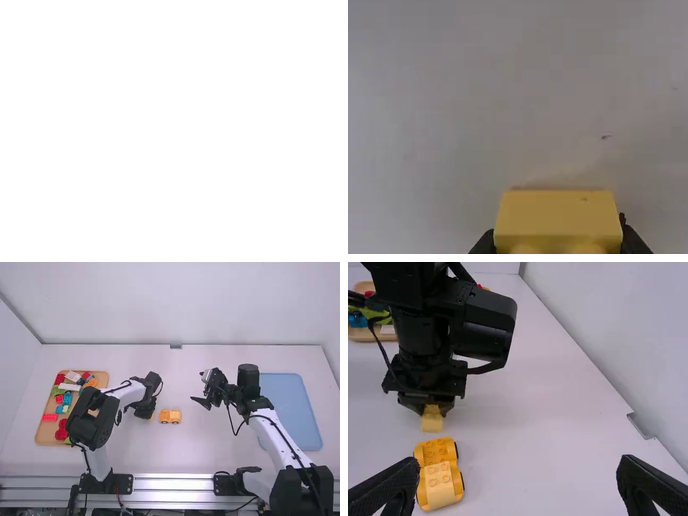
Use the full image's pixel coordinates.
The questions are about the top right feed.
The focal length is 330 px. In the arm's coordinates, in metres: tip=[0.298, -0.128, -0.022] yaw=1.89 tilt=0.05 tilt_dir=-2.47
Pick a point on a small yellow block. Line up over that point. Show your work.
Small yellow block: at (558, 212)
Where the gripper would land: (558, 245)
Error right in the image ≈ 0.000 m
Error up in the image ≈ 0.014 m
Image right, in the arm's axes = (cos(yaw), sin(yaw)) = (cos(1.89), sin(1.89)) = (-0.314, 0.949)
Image up, in the arm's axes = (-sin(yaw), cos(yaw)) = (-0.949, -0.314)
Move = error right · image right + error up · image up = 0.000 · (-0.314, 0.949) + 0.014 · (-0.949, -0.314) = (-0.013, -0.004) m
Goal = tip + move = (0.298, -0.128) + (-0.013, -0.004) = (0.285, -0.132) m
Length of the move = √((-0.013)² + (-0.004)²) = 0.014 m
Lined up before the move (within 0.02 m)? 0.014 < 0.02, so yes
